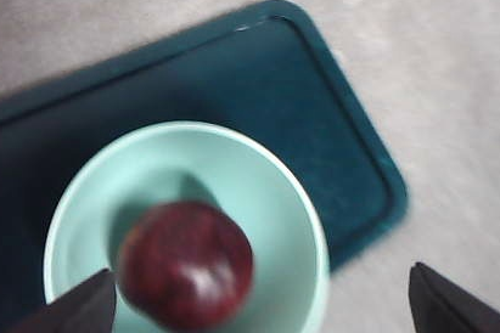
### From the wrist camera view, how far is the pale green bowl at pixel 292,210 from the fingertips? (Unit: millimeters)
147

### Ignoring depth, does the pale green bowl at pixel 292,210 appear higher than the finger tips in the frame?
yes

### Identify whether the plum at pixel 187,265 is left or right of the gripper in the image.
left

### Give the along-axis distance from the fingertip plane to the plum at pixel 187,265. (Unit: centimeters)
10.9

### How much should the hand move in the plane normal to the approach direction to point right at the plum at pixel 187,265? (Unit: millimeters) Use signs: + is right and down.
-35, 65

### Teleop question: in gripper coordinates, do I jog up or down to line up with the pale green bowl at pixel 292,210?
down

